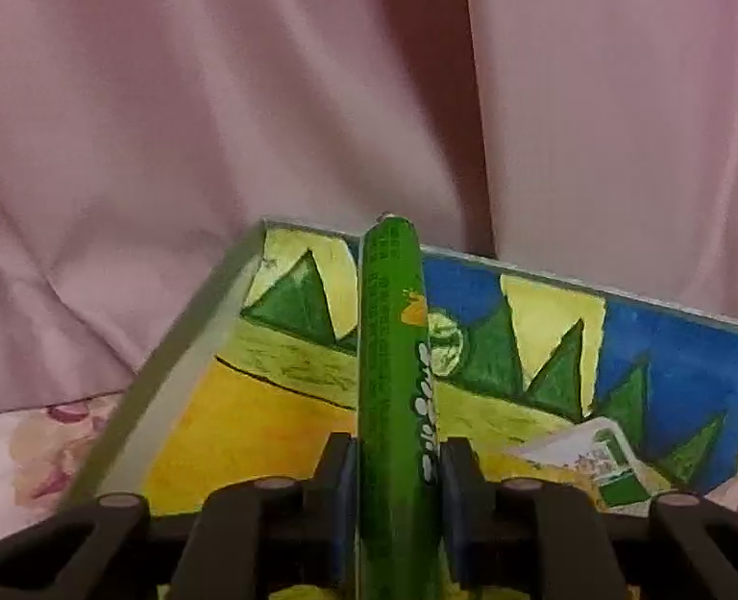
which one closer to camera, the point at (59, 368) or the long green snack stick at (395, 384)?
The long green snack stick at (395, 384)

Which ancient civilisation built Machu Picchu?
Machu Picchu was built by the Inca in the fifteenth century.

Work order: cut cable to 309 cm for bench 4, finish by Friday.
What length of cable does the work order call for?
309 cm

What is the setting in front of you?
There is a shallow painted box or tray on a floral cloth, with pink fabric hanging behind it.

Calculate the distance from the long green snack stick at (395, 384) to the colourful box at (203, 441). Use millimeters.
Approximately 136 mm

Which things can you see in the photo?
Green tube-shaped packet, painted tray or box, small white-and-green item, pink curtain, floral cloth, black gripper fingers

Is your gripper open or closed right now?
My gripper is closed around an object held between its fingers.

